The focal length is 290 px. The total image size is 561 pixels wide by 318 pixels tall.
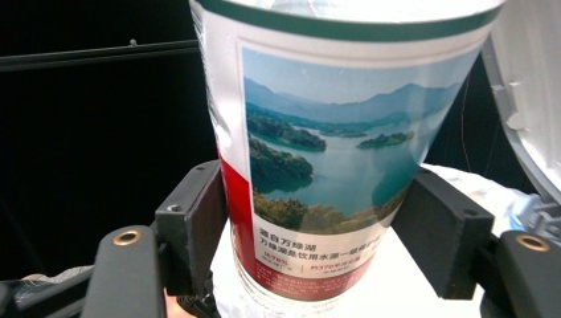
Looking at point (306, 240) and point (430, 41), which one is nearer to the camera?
point (430, 41)

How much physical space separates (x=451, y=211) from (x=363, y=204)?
0.95 inches

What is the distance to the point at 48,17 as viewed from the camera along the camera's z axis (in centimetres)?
73.0

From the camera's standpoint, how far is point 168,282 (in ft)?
0.243

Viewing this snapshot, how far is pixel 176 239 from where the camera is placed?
7.1 cm

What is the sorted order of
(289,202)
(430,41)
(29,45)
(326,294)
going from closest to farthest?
1. (430,41)
2. (289,202)
3. (326,294)
4. (29,45)

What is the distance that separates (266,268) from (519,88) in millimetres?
234

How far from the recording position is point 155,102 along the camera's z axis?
2.824 ft

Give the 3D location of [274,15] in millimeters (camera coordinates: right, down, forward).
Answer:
(-1, -22, 43)

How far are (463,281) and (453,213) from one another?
0.019 meters

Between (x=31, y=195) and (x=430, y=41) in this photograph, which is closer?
(x=430, y=41)

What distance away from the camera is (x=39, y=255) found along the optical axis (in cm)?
94.9

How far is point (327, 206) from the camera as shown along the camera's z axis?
66 millimetres

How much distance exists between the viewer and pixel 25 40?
733 mm

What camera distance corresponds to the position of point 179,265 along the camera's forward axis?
0.073m

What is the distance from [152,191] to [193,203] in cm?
98.2

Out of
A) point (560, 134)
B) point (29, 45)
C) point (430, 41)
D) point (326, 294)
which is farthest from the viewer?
point (29, 45)

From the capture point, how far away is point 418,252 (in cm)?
8.5

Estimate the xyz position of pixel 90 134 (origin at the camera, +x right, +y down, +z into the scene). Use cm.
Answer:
(-55.9, -7.1, 84.4)

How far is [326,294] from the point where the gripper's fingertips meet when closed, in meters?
0.043

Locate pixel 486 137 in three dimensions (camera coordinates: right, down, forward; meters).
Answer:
(0.880, -0.092, 1.218)

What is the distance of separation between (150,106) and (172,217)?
34.94 inches

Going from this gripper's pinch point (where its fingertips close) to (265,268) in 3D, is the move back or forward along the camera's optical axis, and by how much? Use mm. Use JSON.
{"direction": "back", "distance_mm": 27}

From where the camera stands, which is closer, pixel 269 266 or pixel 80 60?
pixel 269 266

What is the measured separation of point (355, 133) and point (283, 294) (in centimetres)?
6.1

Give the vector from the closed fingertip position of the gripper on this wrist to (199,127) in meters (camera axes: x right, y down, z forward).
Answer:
(-0.269, -0.106, 0.814)

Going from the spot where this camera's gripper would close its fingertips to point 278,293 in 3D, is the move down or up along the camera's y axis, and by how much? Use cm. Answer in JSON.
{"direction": "down", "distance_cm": 3.6}
